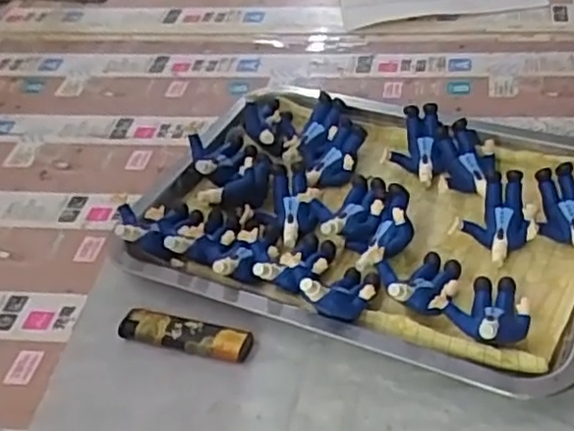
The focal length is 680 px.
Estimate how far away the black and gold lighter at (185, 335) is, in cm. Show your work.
Edge pixels: (121, 322), (251, 350)
Actual size ≈ 7.9 cm
Size in the image = √((251 - 121)² + (350 - 322)²) = 133 px
Depth = focal length × actual size / size in the image = 680 × 7.9 / 133 = 40.4 cm
